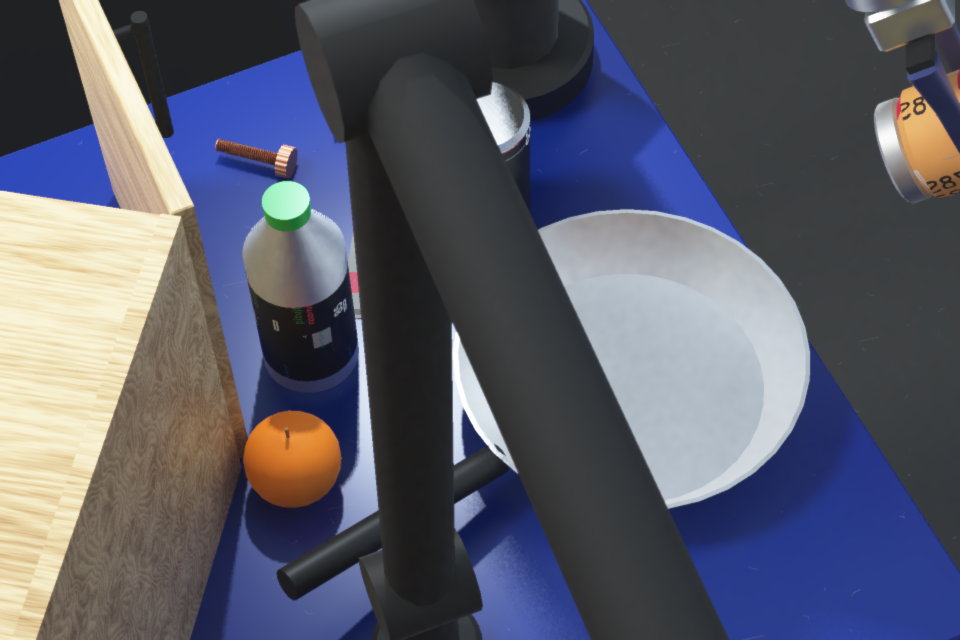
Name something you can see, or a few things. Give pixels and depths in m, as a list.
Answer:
- bottle (301,292): 1.325 m

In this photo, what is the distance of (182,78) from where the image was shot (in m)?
1.890

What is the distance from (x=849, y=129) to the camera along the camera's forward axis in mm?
2696

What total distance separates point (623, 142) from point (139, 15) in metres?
0.388

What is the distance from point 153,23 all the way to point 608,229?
1.839 feet

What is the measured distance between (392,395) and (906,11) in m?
0.444

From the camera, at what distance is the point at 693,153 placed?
105.49 inches

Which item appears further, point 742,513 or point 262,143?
point 262,143

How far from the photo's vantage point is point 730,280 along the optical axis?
4.738 feet

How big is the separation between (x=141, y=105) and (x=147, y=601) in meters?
0.291

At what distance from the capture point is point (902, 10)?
1.216 meters

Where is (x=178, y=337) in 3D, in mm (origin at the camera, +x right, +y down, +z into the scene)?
(-174, 10, 1190)

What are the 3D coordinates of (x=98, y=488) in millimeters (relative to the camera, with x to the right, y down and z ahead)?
(-200, 88, 1081)

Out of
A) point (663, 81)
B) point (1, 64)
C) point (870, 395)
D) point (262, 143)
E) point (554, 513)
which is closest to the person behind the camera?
point (554, 513)

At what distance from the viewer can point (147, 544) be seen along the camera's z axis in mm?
1192

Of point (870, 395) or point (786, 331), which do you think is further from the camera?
point (870, 395)

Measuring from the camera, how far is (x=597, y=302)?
1459 millimetres

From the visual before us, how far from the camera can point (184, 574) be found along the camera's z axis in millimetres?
1288
